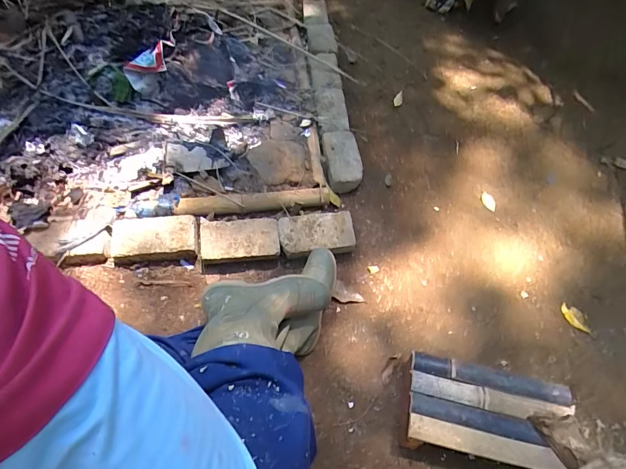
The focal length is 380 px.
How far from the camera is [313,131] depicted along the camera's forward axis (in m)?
1.298

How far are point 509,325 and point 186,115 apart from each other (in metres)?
1.252

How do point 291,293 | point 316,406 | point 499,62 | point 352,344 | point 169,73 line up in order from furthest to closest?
point 499,62 → point 169,73 → point 352,344 → point 316,406 → point 291,293

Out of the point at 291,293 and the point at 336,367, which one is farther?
the point at 336,367

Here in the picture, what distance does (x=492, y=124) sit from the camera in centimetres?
148.7

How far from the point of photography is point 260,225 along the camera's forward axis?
1.072m

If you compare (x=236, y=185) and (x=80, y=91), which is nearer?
(x=236, y=185)

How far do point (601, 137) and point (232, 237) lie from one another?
1495mm

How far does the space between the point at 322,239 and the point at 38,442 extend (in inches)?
36.21

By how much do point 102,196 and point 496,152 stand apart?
1.346 meters

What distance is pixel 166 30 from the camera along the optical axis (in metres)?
1.599

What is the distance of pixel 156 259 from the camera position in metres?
1.053

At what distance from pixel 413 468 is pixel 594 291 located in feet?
2.444

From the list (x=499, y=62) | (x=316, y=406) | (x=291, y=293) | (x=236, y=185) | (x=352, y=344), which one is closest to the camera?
(x=291, y=293)

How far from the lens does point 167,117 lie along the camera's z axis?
4.524 feet

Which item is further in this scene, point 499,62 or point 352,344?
point 499,62

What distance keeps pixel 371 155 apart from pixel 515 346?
2.473 ft

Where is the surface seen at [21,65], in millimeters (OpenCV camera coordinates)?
(-1254, -726, 1658)

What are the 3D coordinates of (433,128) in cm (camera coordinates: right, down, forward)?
(44.7, -39.3, 143.2)

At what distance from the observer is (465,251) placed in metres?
1.186

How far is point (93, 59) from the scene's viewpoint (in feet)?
5.217

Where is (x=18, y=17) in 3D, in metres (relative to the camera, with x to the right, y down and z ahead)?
(-1.359, -1.002, 1.777)

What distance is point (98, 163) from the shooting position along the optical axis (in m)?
1.247
